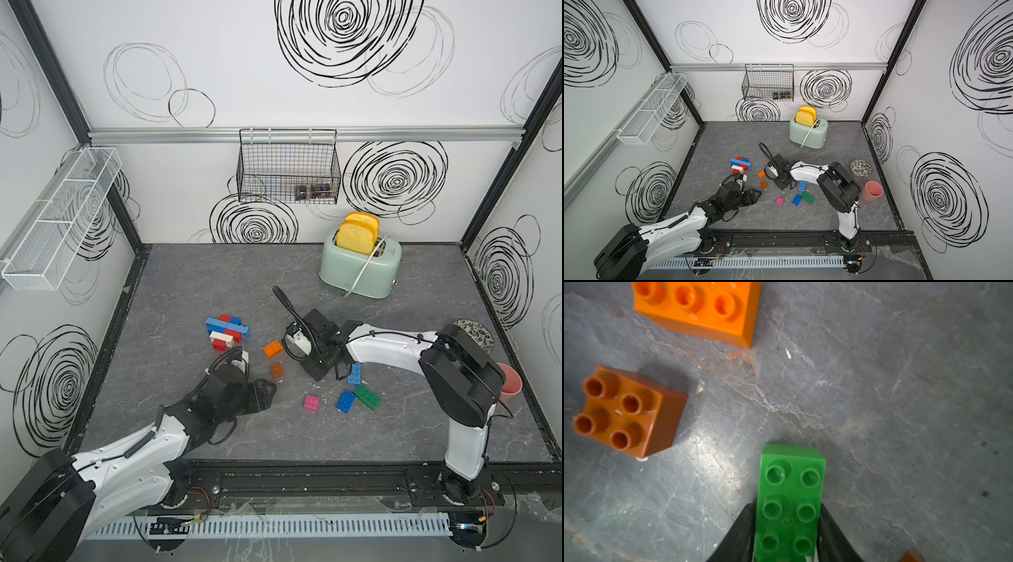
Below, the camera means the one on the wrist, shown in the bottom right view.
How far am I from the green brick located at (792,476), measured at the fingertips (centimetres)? 3.2 cm
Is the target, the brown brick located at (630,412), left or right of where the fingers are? left
